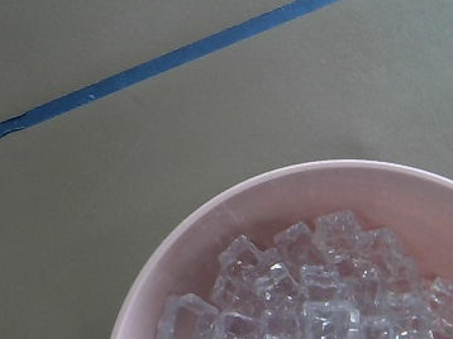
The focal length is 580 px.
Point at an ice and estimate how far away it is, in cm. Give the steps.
Pixel: (186, 319)
Edges: (160, 321), (210, 334)
Apparent size = √((210 - 160)² + (334 - 321)²) = 52 px
True size ≈ 2.6 cm
Distance = focal length × true size / apparent size = 580 × 2.6 / 52 = 29.0 cm
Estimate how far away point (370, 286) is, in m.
0.282
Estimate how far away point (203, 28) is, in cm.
36.3
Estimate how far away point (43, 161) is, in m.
0.358
